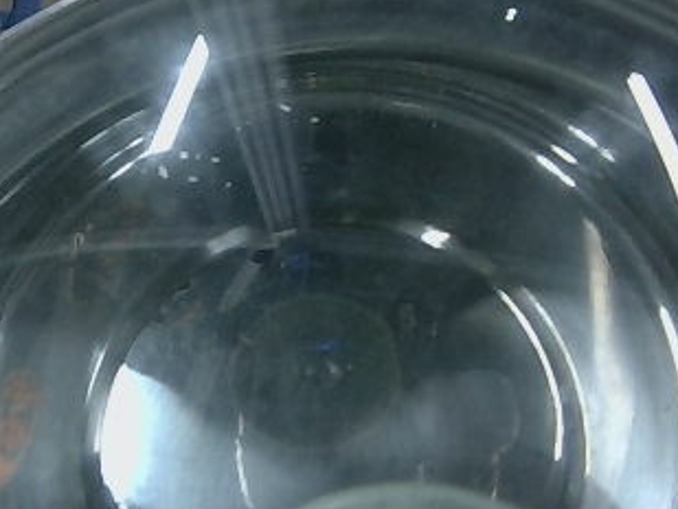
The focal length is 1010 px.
closer one? the point at 382,275 / the point at 639,108
The point at 639,108 is the nearer one.
Quick one: depth of the lid seen at 422,222?
About 0.270 m.
As seen in the photo, which lies farther from the camera: the point at 91,481 or the point at 38,93?
I'd go with the point at 91,481.
Okay, the point at 200,55 versus the point at 330,420: which one's closer to the camera?
The point at 200,55.
